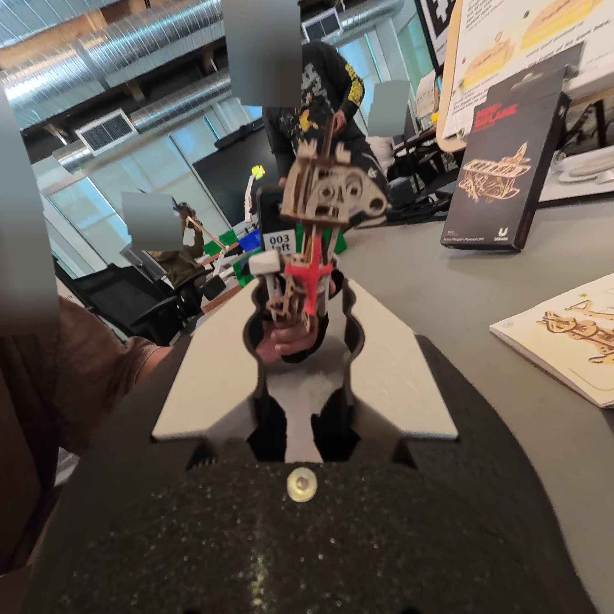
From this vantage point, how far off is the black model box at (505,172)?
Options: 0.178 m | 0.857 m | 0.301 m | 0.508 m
0.301 m

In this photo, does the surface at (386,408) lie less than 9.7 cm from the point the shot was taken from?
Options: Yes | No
Yes

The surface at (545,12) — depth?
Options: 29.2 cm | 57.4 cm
29.2 cm

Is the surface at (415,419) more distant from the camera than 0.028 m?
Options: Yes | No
Yes

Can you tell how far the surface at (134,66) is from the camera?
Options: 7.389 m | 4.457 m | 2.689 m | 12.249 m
2.689 m

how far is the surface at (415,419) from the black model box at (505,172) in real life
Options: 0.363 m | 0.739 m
0.363 m

